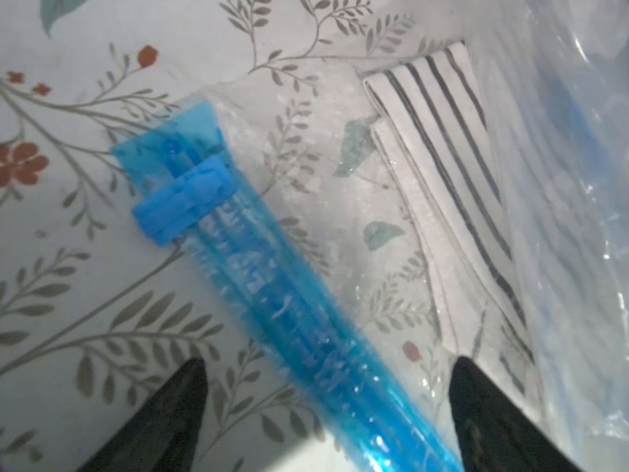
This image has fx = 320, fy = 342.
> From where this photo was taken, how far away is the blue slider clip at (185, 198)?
101 millimeters.
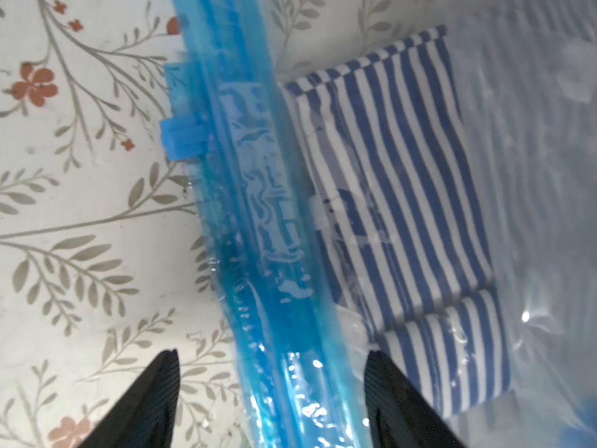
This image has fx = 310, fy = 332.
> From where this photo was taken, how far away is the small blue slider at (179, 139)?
112 millimeters.
